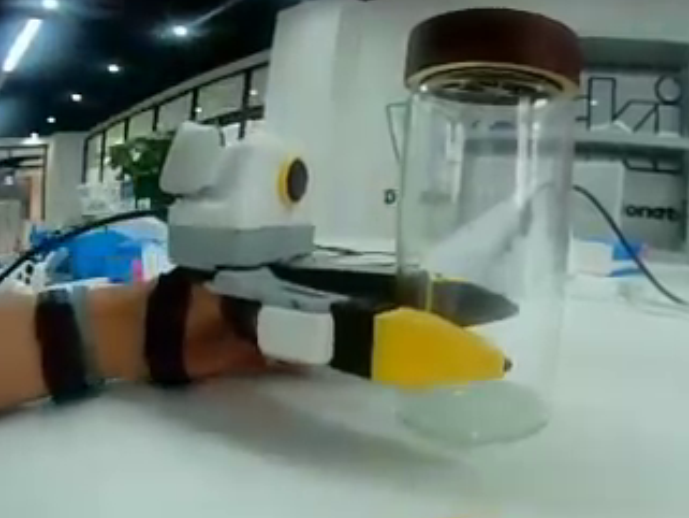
[INFO] range to the surface at x=505, y=13: 6 inches
[INFO] camera-to-surface at x=314, y=48 distance: 127 inches
[INFO] the surface at x=202, y=405 vs the surface at x=496, y=491 farther: The surface at x=202, y=405
[INFO] z offset the surface at x=380, y=147 from the surface at x=428, y=304: 118 inches
[INFO] the surface at x=215, y=69 observed depth: 185 inches
[INFO] distance from the surface at x=496, y=491 to the surface at x=314, y=48: 139 inches
[INFO] Distance (the surface at x=215, y=69, the surface at x=505, y=13): 206 inches
